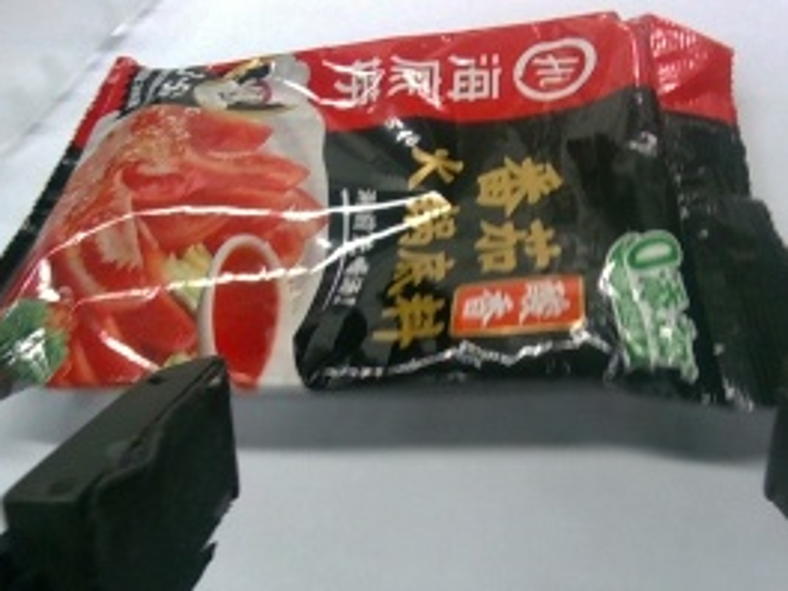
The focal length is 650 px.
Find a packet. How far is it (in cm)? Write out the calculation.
Location: (437, 207)
Edges: (38, 205), (766, 211)
Apparent span = √((766 − 38)² + (211 − 205)²) = 728 px
Actual span ≈ 22.9 cm
Depth = focal length × actual span / apparent span = 650 × 22.9 / 728 = 20.4 cm
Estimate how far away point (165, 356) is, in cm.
17.4
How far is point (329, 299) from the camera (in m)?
0.178
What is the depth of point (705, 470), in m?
0.160
